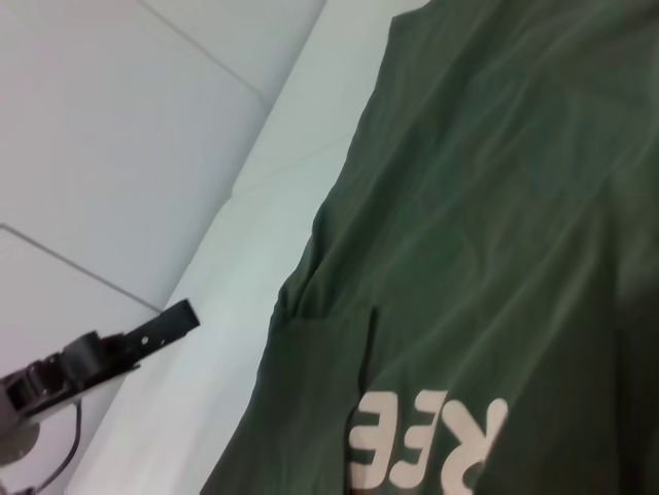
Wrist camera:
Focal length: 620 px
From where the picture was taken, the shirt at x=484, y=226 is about thirty-eight centimetres away.
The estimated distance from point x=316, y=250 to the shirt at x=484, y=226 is twenty centimetres.
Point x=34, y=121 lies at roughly eighty-three centimetres from the camera.
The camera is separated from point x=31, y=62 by eighty-three centimetres.
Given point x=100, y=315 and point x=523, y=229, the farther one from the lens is point x=100, y=315.
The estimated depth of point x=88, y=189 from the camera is eighty-six centimetres.
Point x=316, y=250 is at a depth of fifty-five centimetres.
